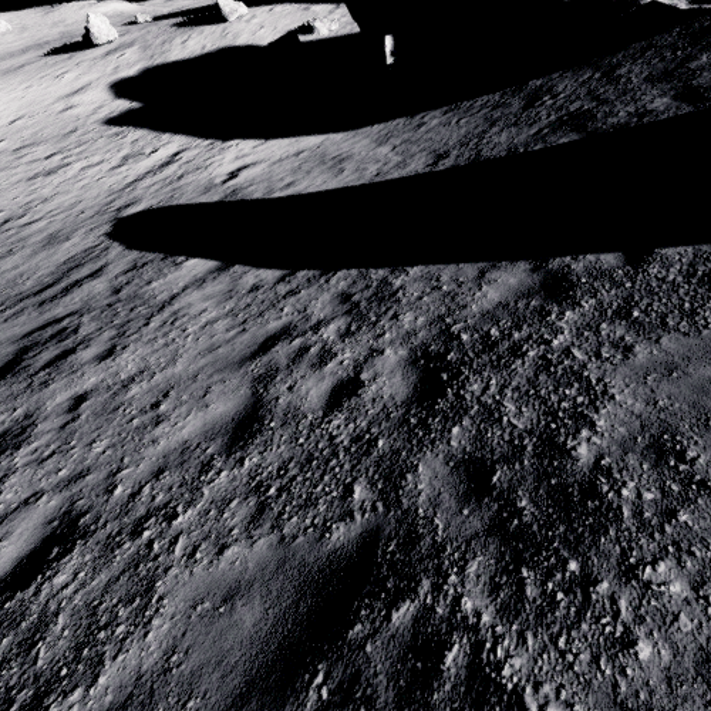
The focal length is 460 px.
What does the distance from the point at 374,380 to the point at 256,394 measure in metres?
1.52

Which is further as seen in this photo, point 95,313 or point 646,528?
point 95,313

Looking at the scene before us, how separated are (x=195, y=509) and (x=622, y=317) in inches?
186

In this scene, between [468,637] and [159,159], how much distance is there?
21.2 metres

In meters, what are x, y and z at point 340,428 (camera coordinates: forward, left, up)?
(4.77, 0.13, -0.75)

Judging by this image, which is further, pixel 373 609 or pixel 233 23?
pixel 233 23

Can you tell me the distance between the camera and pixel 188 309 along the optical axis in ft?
28.3

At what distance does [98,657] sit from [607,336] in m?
5.11

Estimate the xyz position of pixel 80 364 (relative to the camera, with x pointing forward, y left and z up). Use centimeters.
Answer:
(785, 447, -13)

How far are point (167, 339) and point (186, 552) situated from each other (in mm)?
4558

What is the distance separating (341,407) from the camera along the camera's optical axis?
5.04m

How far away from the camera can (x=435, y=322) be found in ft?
19.0

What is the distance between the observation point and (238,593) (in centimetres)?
355

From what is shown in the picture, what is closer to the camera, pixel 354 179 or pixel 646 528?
pixel 646 528

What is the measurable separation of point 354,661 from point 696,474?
2584mm

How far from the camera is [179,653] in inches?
130

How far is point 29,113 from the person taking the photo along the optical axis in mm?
26379

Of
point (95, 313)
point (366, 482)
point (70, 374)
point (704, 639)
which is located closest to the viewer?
point (704, 639)

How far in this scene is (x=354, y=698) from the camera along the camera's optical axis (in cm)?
269

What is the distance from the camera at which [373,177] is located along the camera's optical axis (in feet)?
40.4

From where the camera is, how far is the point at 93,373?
7.48 meters

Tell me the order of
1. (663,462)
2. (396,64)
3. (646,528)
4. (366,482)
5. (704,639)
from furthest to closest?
(396,64) → (366,482) → (663,462) → (646,528) → (704,639)

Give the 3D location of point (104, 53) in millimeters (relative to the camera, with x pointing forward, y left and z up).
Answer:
(31003, 16487, 20115)
